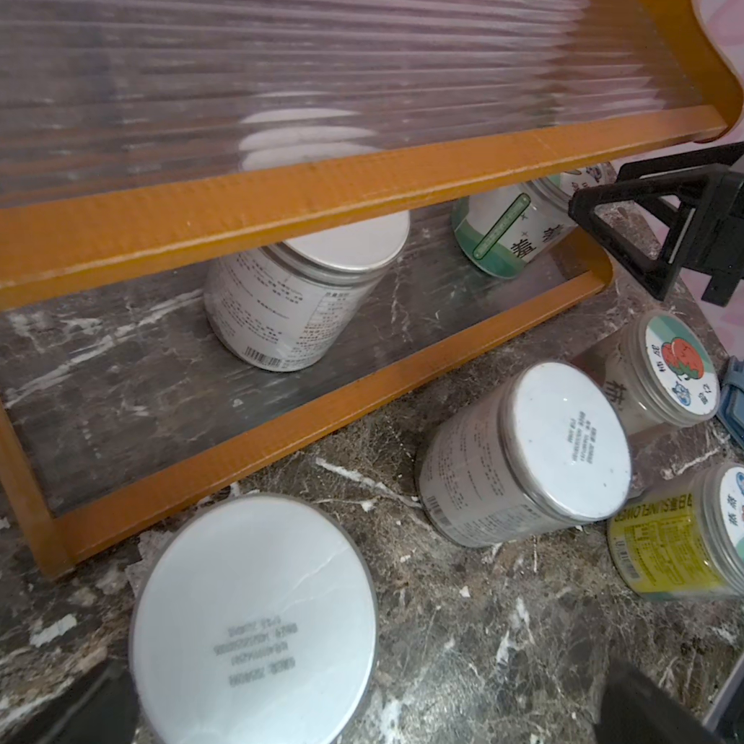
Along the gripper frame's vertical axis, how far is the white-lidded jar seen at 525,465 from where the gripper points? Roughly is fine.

4 cm down

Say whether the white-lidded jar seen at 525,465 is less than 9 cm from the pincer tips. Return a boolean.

false

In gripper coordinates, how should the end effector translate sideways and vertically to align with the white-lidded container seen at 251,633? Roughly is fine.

4 cm to the left / 5 cm down

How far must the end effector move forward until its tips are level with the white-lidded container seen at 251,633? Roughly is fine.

5 cm

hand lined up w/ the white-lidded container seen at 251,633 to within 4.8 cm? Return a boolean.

false

